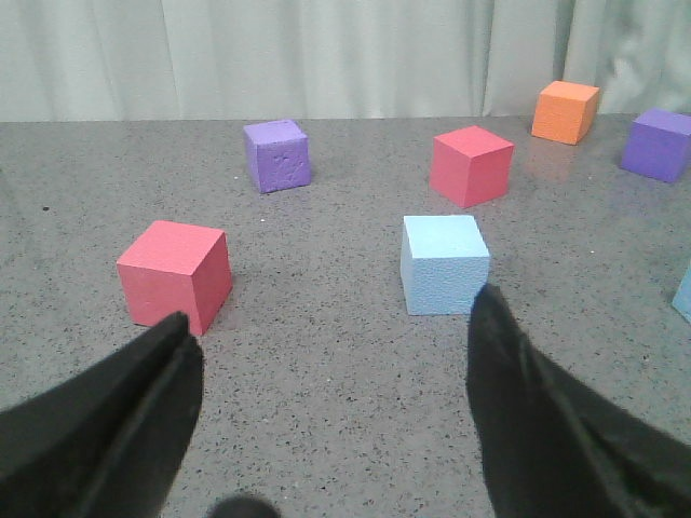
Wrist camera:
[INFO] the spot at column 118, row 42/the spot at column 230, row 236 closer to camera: the spot at column 230, row 236
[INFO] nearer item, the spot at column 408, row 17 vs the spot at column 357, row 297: the spot at column 357, row 297
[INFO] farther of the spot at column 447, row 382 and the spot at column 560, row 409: the spot at column 447, row 382
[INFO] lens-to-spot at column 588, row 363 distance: 0.39 meters
